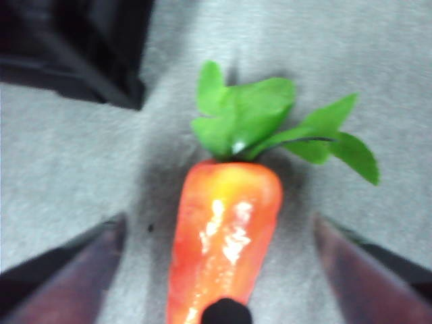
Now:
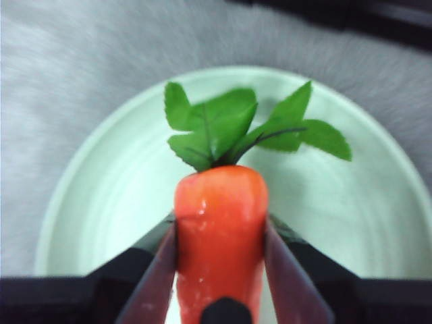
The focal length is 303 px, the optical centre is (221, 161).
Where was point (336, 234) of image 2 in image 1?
out of view
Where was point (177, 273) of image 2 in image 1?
moved
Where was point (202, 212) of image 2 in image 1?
moved
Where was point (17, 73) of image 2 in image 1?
out of view
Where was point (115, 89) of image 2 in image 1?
out of view
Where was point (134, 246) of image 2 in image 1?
on the gripper
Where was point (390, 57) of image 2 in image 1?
out of view
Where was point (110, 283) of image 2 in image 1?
on the gripper
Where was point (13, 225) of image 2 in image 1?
out of view
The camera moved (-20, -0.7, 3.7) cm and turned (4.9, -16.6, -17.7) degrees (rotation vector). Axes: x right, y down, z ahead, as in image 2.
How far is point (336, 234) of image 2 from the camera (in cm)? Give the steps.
Same point in image 1: out of view, so can't triangulate
Depth by eye ≈ 15.7 cm
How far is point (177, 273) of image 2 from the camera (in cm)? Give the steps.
Same point in image 1: it moved, so can't triangulate
Depth by eye ≈ 12.0 cm
